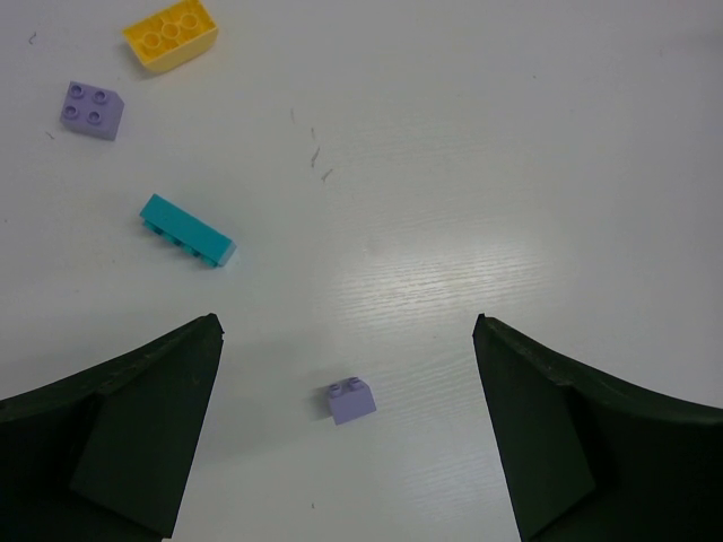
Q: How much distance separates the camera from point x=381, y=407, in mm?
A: About 353mm from the camera.
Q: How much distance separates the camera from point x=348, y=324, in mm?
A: About 355mm from the camera.
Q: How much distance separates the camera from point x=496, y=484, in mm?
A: About 363mm from the camera.
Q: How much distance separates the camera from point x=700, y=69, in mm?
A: About 443mm from the camera.
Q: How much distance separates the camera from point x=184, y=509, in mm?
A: About 321mm from the camera.
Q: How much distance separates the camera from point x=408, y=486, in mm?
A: About 351mm from the camera.
